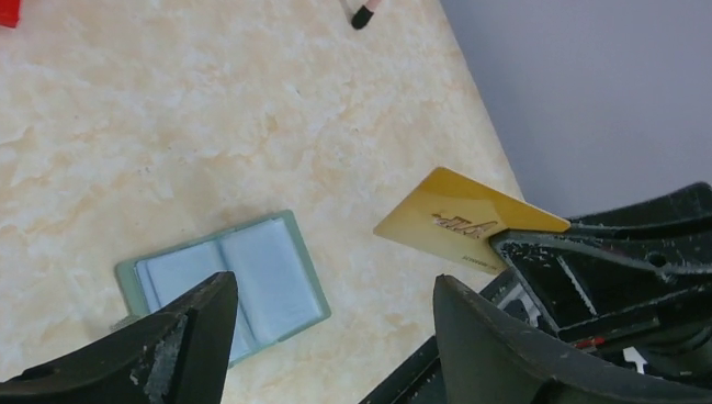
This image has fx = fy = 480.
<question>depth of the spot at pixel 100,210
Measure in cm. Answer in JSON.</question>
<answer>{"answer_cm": 33.2}</answer>
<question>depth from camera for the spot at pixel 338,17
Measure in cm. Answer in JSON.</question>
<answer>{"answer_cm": 58.7}</answer>
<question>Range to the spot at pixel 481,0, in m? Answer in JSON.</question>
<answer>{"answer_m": 0.785}</answer>
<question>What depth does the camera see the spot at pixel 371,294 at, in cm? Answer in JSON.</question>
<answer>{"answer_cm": 49.0}</answer>
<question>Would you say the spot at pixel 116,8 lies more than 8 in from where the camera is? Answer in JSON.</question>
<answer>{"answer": true}</answer>
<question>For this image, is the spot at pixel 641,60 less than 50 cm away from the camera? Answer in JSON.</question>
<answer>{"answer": false}</answer>
